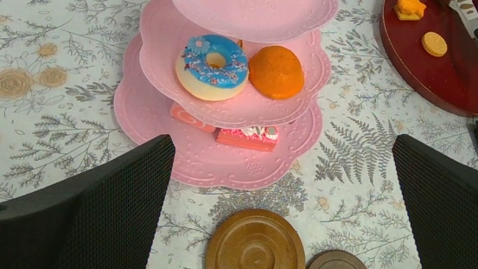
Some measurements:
The sideways direction that takes the gripper away from the orange pastry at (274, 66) is right.
Horizontal direction the blue doughnut must be moved in the image to align with the gripper: right.
